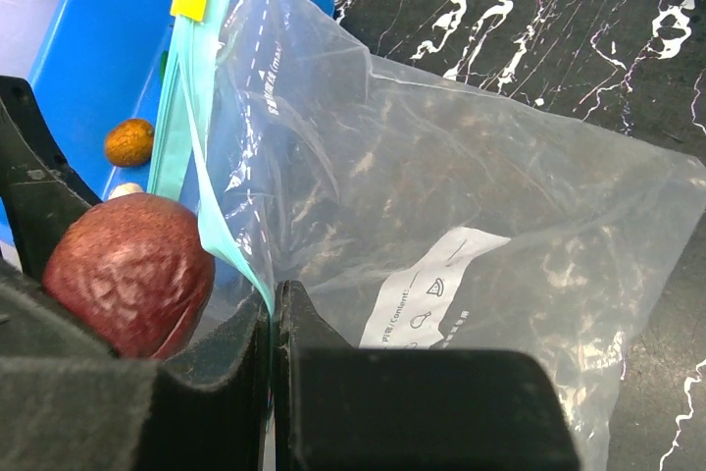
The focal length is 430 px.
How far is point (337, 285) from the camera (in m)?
0.389
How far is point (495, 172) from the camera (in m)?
0.353
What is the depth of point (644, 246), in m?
0.297
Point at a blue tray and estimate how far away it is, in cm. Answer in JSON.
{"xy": [94, 79], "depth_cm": 50.8}
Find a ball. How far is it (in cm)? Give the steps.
Pixel: (130, 272)
Endpoints: (79, 217), (198, 320)
Size in the image = sqrt((198 - 79)^2 + (320 - 217)^2) = 157 px
True size: about 5.4 cm
Depth = focal length * true size / size in the image = 430 * 5.4 / 157 = 14.8 cm
